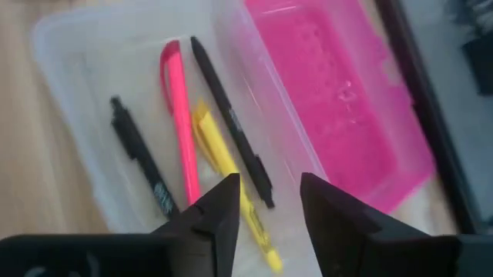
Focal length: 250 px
(1) Scanning upward from the bottom edge of the image, which of the yellow pen located at column 223, row 165 or the pink pen located at column 179, row 115 do you hit last? Return JSON.
Solution: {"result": "the pink pen"}
(2) Rotating the picture 90 degrees counterclockwise, which would sit farther left, the pink pen located at column 179, row 115 or the yellow pen located at column 223, row 165? Return JSON.
Solution: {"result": "the pink pen"}
